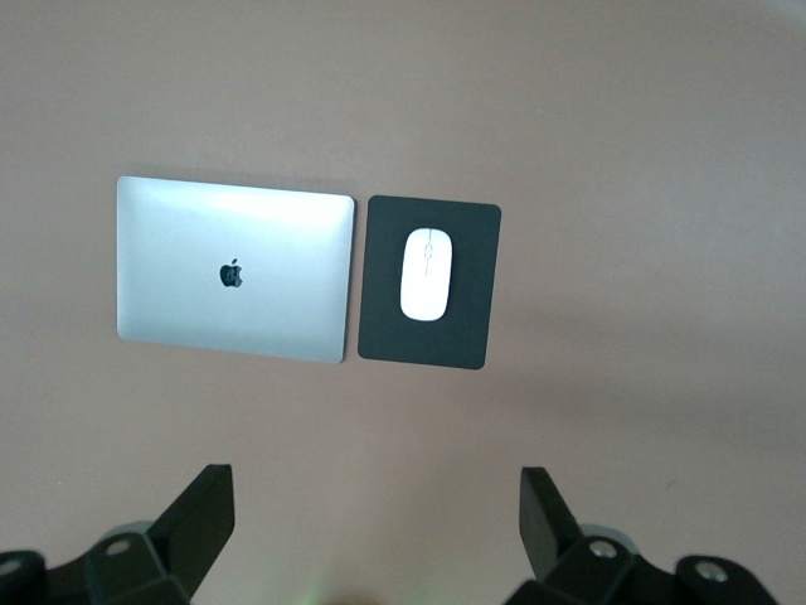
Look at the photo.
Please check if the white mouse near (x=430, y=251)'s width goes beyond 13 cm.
No.
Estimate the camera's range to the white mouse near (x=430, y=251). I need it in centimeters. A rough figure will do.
60 cm.
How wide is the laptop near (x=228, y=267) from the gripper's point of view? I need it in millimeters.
208 mm.
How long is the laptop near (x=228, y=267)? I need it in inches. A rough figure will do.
12 in.
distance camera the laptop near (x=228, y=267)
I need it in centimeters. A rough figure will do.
62 cm.
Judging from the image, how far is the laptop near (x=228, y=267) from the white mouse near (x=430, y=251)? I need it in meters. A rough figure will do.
0.26 m.
